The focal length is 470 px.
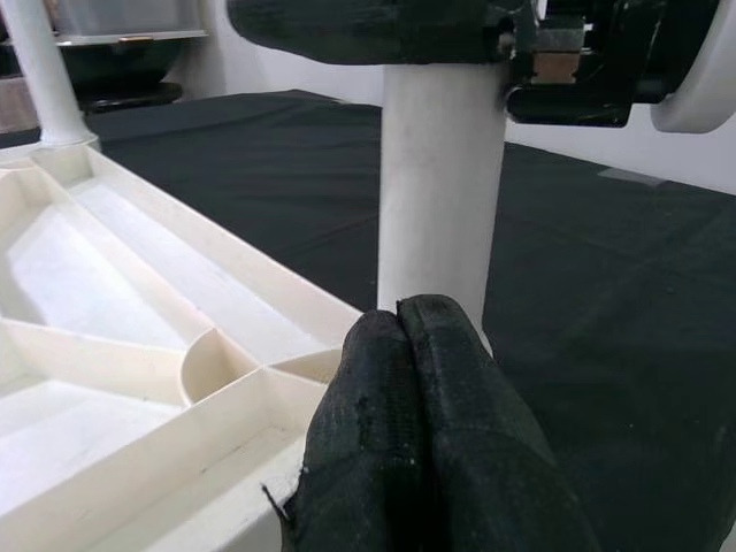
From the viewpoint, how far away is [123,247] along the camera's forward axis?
0.273 metres

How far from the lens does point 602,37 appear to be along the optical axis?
0.099m

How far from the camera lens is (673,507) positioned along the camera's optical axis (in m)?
0.168

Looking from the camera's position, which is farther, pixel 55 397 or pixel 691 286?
pixel 691 286

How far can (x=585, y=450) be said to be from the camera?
7.42 inches

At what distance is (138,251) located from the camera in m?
0.291

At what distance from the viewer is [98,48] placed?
853 mm

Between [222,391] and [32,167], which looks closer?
[222,391]

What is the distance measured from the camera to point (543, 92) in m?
0.108

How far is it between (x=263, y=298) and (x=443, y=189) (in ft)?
0.462

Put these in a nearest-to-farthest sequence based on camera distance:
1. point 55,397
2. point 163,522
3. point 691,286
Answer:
1. point 163,522
2. point 55,397
3. point 691,286

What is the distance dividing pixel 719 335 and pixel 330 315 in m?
0.215

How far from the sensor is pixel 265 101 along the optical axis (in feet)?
2.752

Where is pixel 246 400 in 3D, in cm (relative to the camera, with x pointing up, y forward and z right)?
(-4.2, 16.3, -4.3)

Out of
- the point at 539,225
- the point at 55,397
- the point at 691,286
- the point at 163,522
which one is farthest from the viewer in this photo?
the point at 539,225

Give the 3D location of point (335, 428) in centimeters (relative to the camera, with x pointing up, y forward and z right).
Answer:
(-2.1, 6.4, -0.5)

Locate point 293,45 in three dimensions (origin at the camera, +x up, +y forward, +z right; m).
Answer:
(0.053, 0.106, -0.017)

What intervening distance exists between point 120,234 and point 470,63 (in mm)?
281

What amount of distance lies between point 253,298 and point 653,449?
0.196 m

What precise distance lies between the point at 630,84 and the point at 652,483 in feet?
0.489

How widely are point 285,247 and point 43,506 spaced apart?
0.218m

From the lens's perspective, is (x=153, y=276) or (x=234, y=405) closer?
(x=234, y=405)

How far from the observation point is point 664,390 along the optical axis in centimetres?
21.7
